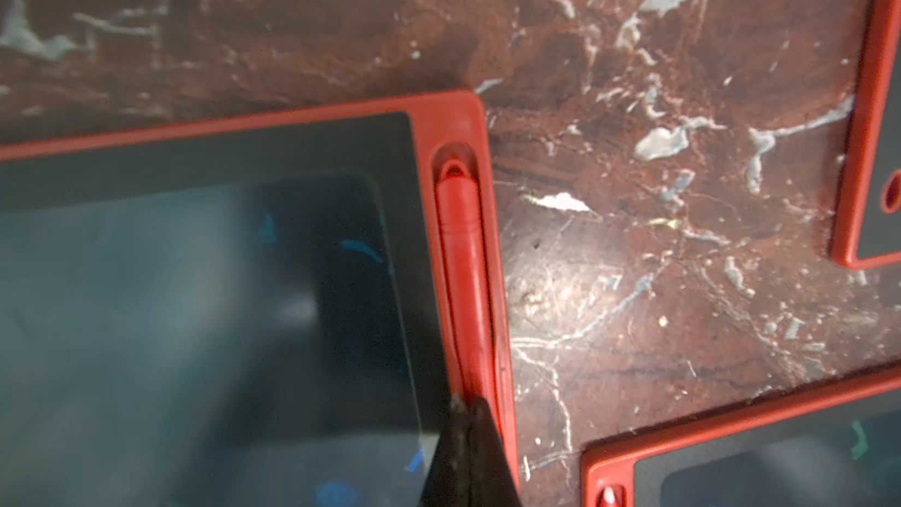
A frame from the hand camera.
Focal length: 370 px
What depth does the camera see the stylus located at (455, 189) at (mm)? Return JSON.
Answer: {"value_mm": 79}
